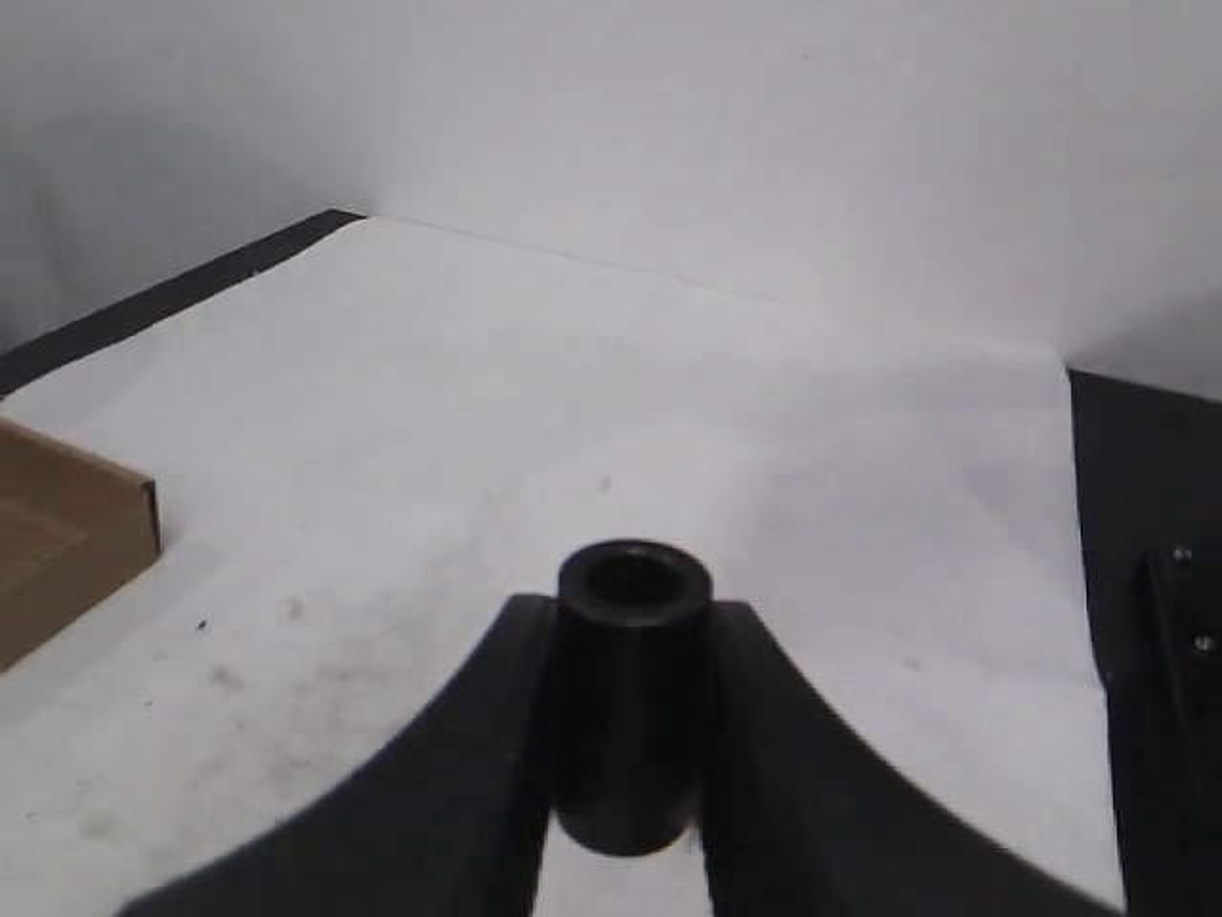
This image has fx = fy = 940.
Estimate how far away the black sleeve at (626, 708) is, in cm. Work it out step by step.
True span ≈ 3.7 cm
Endpoints: (617, 856), (637, 542)
Apparent span = √((637 - 617)² + (856 - 542)²) = 315 px
Depth = focal length · true span / apparent span = 940 · 3.7 / 315 = 11.0 cm
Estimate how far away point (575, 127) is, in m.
0.735
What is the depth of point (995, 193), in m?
0.639
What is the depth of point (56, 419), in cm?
54.3
